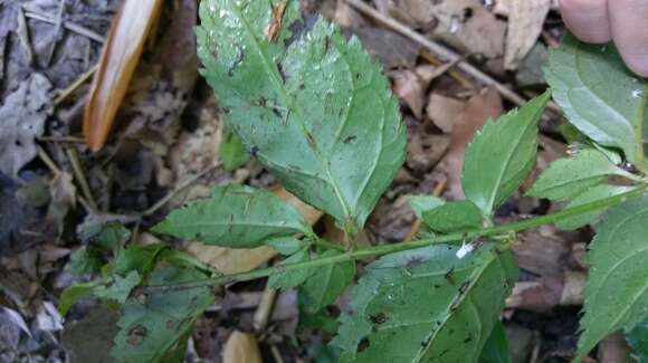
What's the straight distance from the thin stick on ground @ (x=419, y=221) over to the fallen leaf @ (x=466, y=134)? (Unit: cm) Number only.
3.8

